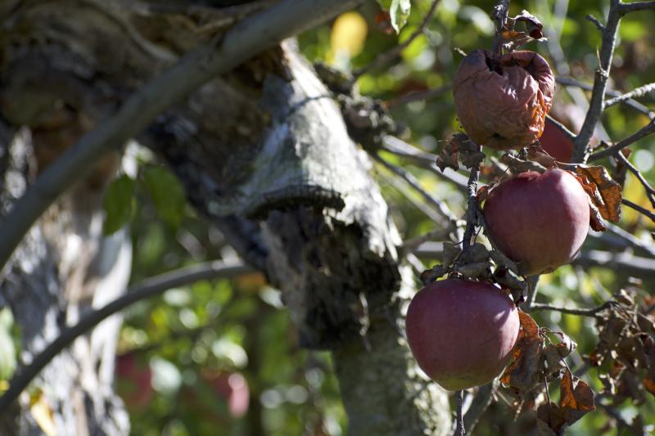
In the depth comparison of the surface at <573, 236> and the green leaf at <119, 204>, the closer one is the surface at <573, 236>.
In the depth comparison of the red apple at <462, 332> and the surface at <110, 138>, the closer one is the red apple at <462, 332>.
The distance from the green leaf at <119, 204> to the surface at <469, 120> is 0.615 meters.
